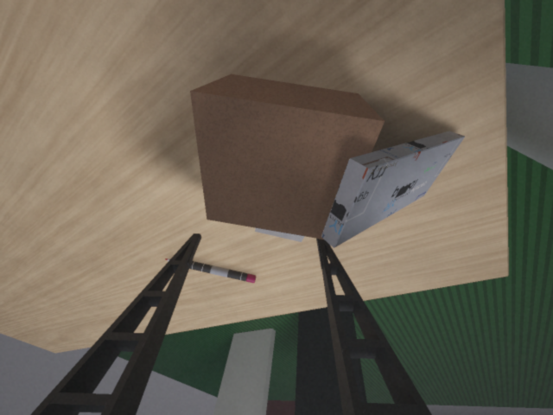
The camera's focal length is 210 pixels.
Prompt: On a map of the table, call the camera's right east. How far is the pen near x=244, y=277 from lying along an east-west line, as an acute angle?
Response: 11 degrees

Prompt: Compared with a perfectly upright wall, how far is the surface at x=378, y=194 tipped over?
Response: 48 degrees

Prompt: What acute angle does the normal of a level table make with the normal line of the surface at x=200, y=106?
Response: 0 degrees

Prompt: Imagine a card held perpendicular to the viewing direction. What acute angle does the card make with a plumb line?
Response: 51 degrees

